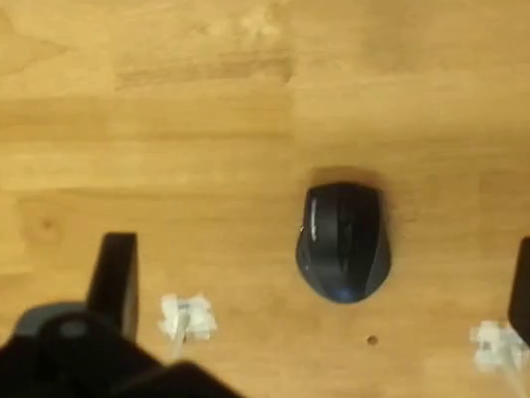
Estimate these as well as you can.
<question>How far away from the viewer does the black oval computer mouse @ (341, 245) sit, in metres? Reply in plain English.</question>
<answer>In this image, the depth of the black oval computer mouse @ (341, 245) is roughly 0.537 metres.</answer>
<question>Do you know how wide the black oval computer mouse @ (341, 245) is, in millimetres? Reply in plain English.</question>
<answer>Side to side, the width of the black oval computer mouse @ (341, 245) is about 69 millimetres.</answer>
